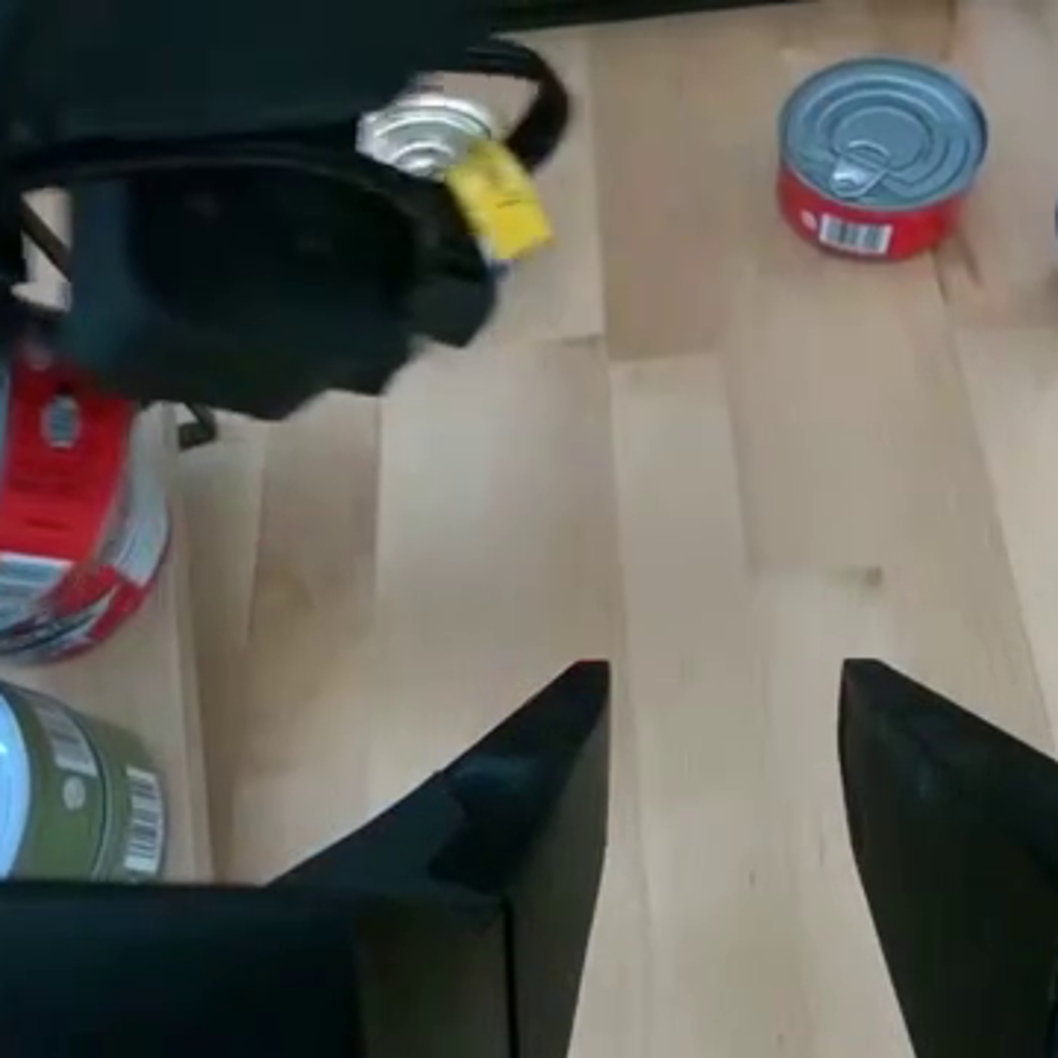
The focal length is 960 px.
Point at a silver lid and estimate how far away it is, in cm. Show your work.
Location: (883, 119)
Edge pixels: (780, 132), (985, 132)
Size in pixels = 985 - 780 = 205 px
True size ~ 8.3 cm
Distance from the camera = focal length * true size / size in pixels = 960 * 8.3 / 205 = 38.9 cm
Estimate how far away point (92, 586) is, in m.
0.28
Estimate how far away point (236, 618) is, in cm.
35.2
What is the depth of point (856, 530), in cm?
35.4
